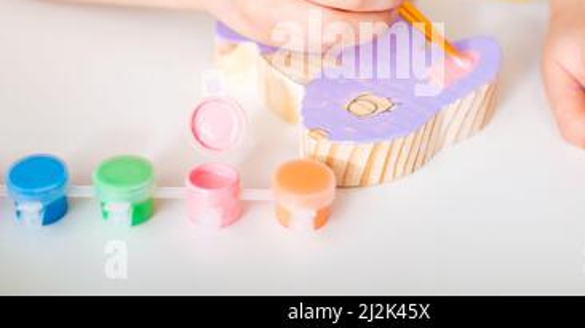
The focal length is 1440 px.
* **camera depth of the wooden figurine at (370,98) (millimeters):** 636
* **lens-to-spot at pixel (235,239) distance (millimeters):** 589
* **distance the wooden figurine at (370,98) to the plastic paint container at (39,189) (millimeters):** 149
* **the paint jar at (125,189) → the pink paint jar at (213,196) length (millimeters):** 35
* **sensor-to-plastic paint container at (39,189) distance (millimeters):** 579
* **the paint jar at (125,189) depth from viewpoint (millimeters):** 582
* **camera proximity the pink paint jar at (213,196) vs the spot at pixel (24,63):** pink paint jar at (213,196)
